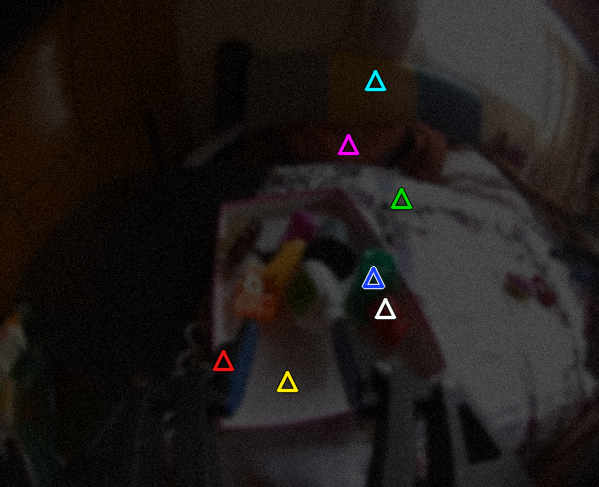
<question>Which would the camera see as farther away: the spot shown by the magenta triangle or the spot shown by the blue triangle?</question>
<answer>The spot shown by the magenta triangle</answer>
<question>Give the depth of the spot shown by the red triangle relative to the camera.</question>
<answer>8.2 cm</answer>
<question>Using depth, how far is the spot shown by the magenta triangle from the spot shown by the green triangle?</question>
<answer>40.9 cm</answer>
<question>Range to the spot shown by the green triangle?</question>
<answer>39.1 cm</answer>
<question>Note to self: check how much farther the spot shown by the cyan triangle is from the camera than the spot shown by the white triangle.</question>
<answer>51.1 cm</answer>
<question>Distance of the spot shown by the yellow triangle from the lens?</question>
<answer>18.3 cm</answer>
